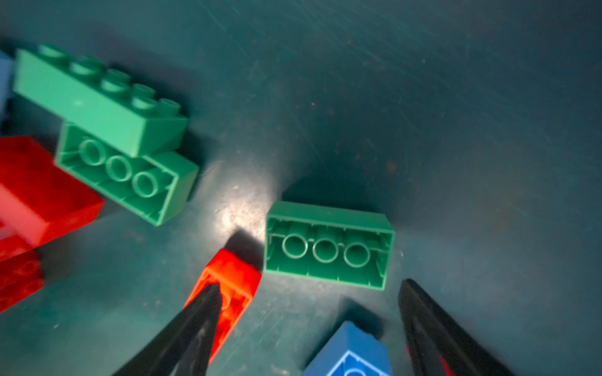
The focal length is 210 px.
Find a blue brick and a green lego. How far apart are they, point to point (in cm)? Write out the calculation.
Blue brick: pixel (352, 355), depth ~ 12.2 cm
Green lego: pixel (333, 244), depth ~ 11.0 cm
Difference in the image plane ~ 6.5 cm
Depth difference = 12.2 - 11.0 = 1.2 cm
Straight-line distance = sqrt(difference in the image plane**2 + depth difference**2) = sqrt(6.5**2 + 1.2**2) = 6.6 cm
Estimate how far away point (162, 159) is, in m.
0.112
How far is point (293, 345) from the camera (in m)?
0.152
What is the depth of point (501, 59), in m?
0.101
